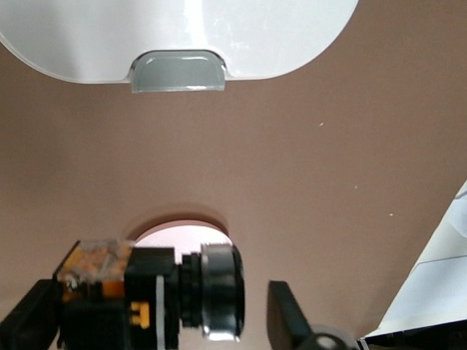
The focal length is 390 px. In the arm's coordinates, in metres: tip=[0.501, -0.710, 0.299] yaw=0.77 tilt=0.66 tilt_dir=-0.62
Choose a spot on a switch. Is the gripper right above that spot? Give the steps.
Switch: at (179, 73)
Spot straight below the gripper: (131, 20)
Gap right in the image ~ 0.028 m
Gap up in the image ~ 0.026 m (measured in the arm's xy plane; from this camera angle, the point appears below the landing spot)
Image right, in the arm's axes = (cos(yaw), sin(yaw)) = (cos(0.77), sin(0.77)) = (0.718, 0.696)
Image up, in the arm's axes = (-sin(yaw), cos(yaw)) = (-0.696, 0.718)
Move = gap right * image right + gap up * image up = 0.028 * (0.718, 0.696) + 0.026 * (-0.696, 0.718) = (0.002, 0.038) m
Target = tip + move = (0.501, -0.710) + (0.002, 0.038) = (0.503, -0.672) m
Distance to move = sqrt(0.002**2 + 0.038**2) = 0.038 m
Lined up (within 0.02 m)? 0.038 >= 0.02, so no
